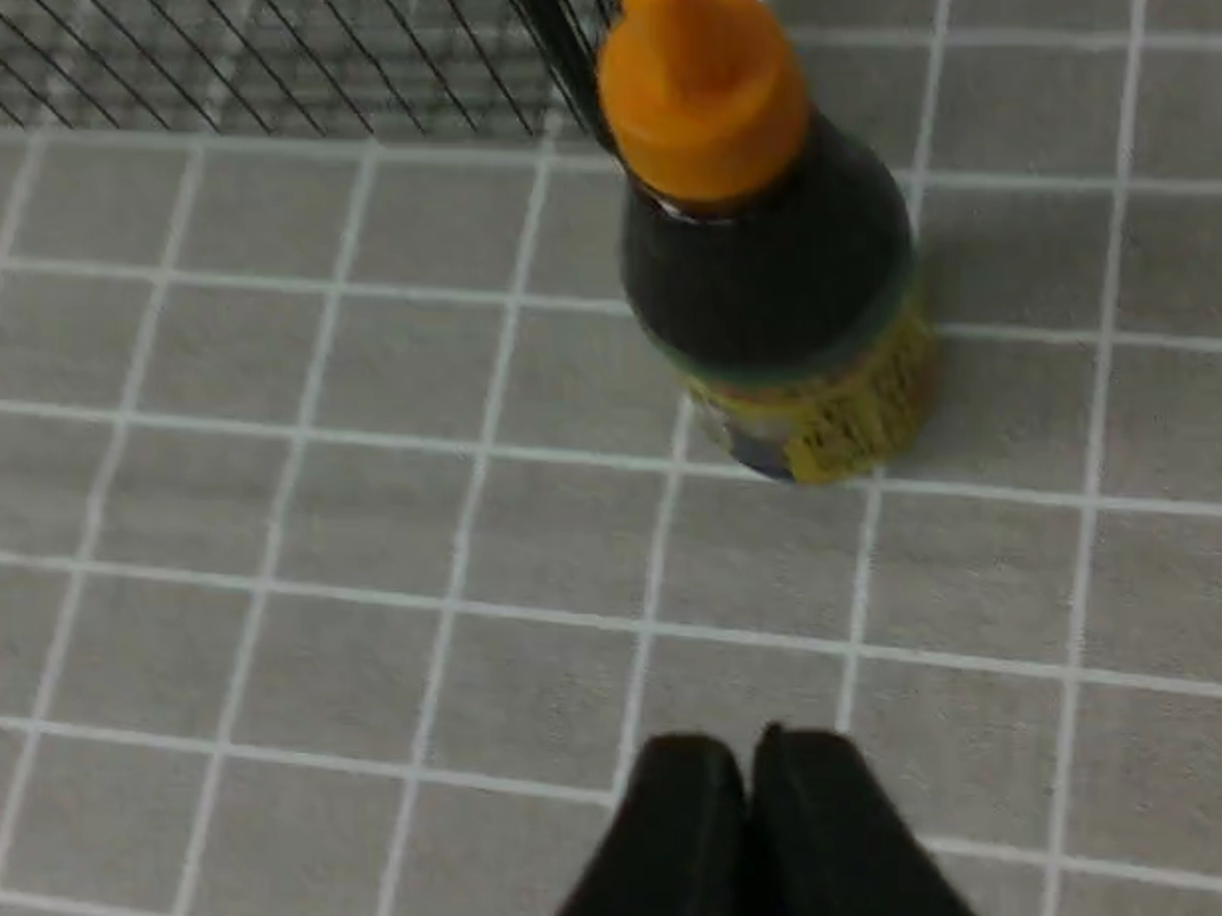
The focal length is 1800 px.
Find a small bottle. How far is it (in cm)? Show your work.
Pixel: (771, 255)
Edge pixels: (622, 240), (892, 182)
Apparent size = √((892 - 622)² + (240 - 182)²) = 276 px
Real size ≈ 5.2 cm
Depth = focal length × real size / apparent size = 1800 × 5.2 / 276 = 33.9 cm
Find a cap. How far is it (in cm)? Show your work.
Pixel: (700, 76)
Edge pixels: (605, 115), (781, 32)
Apparent size = √((781 - 605)² + (115 - 32)²) = 195 px
Real size ≈ 3.1 cm
Depth = focal length × real size / apparent size = 1800 × 3.1 / 195 = 28.6 cm
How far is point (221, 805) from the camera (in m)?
0.423
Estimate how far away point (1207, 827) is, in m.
0.379
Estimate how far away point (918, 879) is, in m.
0.094
